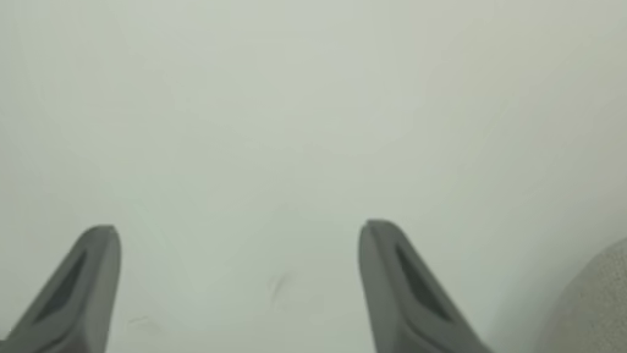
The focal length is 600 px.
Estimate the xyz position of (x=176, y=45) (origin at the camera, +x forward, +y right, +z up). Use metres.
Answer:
(0.573, -0.130, 0.125)

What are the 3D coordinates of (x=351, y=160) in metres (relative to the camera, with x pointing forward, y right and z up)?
(0.600, 0.035, 0.015)

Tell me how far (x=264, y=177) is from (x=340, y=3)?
0.183 m

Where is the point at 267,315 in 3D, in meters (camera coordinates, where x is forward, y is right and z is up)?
(0.694, -0.053, -0.161)

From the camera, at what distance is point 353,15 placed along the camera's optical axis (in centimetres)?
54.3

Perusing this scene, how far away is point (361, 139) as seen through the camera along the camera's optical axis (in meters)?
0.589

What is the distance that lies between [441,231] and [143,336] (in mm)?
386

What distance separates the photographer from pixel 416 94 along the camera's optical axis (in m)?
0.564

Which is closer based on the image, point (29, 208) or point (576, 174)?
point (576, 174)

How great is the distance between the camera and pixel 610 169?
0.568 metres

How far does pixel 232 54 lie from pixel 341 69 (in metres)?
0.101

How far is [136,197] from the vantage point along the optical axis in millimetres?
652

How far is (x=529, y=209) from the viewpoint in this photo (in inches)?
23.44

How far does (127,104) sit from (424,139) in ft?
0.960

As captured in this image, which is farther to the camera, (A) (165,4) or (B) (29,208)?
(B) (29,208)

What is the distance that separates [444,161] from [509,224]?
8.7 cm

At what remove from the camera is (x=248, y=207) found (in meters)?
0.637

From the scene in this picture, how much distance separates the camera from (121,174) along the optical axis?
642 mm

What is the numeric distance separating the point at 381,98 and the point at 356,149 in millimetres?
55

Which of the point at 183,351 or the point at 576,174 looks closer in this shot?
the point at 576,174

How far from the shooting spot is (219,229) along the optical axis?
2.145ft
